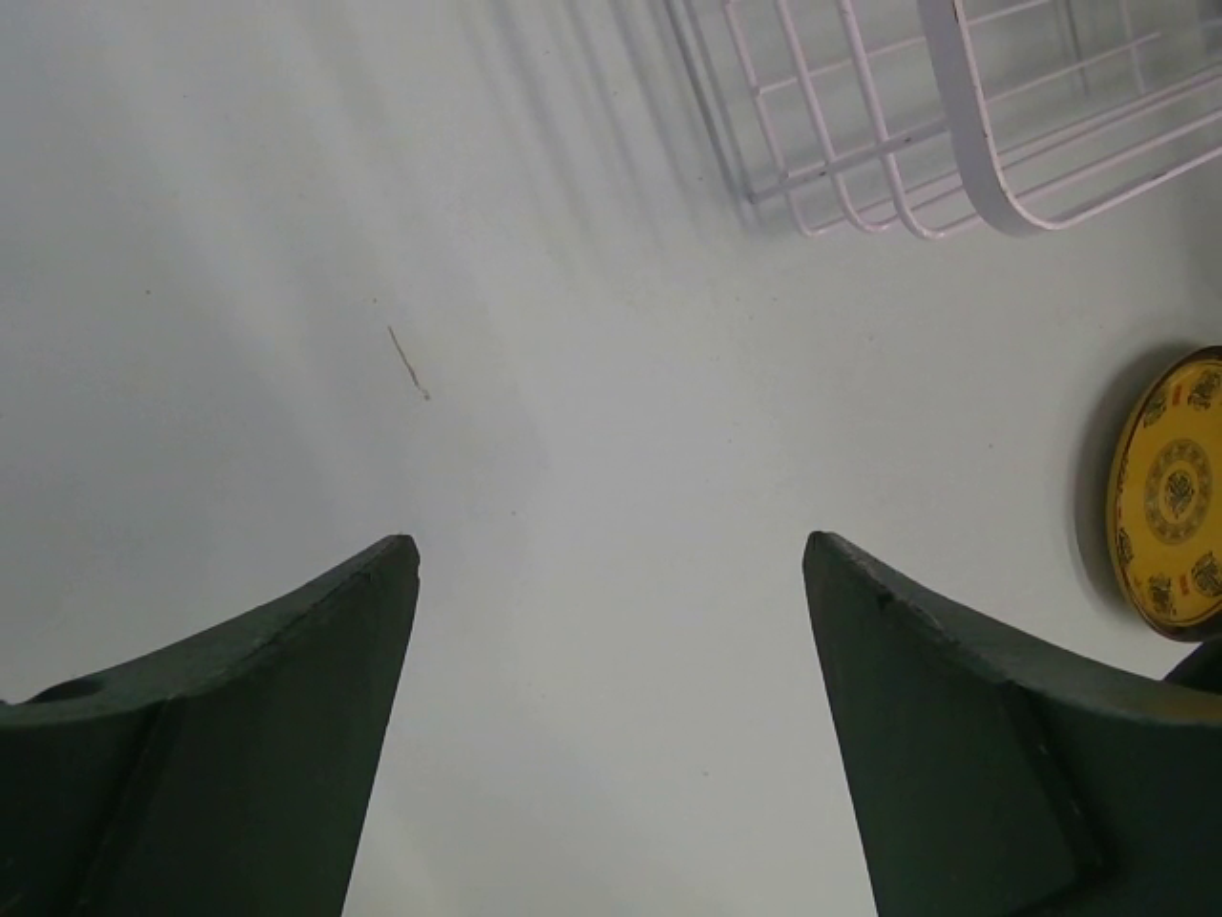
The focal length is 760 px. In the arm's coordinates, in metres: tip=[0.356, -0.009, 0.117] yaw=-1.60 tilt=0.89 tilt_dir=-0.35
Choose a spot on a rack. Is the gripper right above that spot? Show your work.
Rack: pixel (927, 115)
Spot straight below the gripper: (502, 480)
Offset right in the image ≈ 0.178 m
Offset up in the image ≈ 0.140 m
Image right, in the arm's axes = (cos(yaw), sin(yaw)) = (cos(-1.60), sin(-1.60)) = (-0.029, -1.000)
Image up, in the arm's axes = (-sin(yaw), cos(yaw)) = (1.000, -0.029)
Move = offset right · image right + offset up · image up = 0.178 · (-0.029, -1.000) + 0.140 · (1.000, -0.029) = (0.135, -0.182) m
Goal = tip + move = (0.356, -0.009) + (0.135, -0.182) = (0.491, -0.191) m
Distance to move = √(0.135² + (-0.182)²) = 0.227 m
Lined up (within 0.02 m)? 0.227 ≥ 0.02, so no
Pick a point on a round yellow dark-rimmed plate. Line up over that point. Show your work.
Round yellow dark-rimmed plate: pixel (1165, 488)
Spot straight below the gripper: (502, 480)
Offset right in the image ≈ 0.343 m
Offset up in the image ≈ -0.021 m
Image right, in the arm's axes = (cos(yaw), sin(yaw)) = (cos(-1.60), sin(-1.60)) = (-0.029, -1.000)
Image up, in the arm's axes = (-sin(yaw), cos(yaw)) = (1.000, -0.029)
Move = offset right · image right + offset up · image up = 0.343 · (-0.029, -1.000) + (-0.021) · (1.000, -0.029) = (-0.031, -0.342) m
Goal = tip + move = (0.356, -0.009) + (-0.031, -0.342) = (0.325, -0.351) m
Distance to move = √((-0.031)² + (-0.342)²) = 0.343 m
Lined up before moving (within 0.02 m)? 0.343 ≥ 0.02, so no
